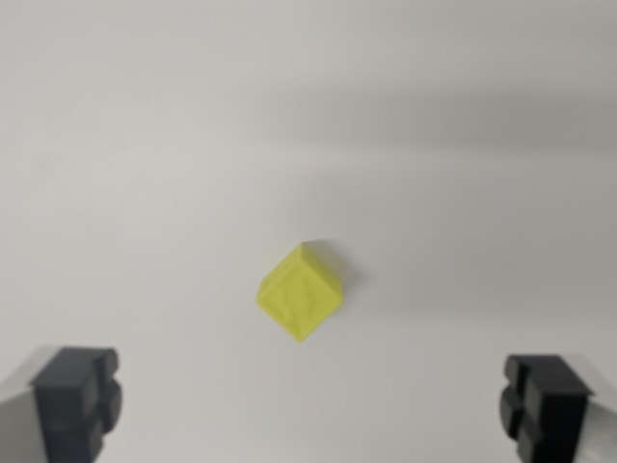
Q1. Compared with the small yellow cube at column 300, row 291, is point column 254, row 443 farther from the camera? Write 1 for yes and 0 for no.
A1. 1

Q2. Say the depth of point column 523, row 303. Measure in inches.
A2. 18.0in.

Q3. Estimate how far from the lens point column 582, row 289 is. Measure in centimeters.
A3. 45.6cm.

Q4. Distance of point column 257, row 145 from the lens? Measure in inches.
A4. 16.7in.

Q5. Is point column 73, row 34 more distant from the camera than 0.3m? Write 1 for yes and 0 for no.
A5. 1

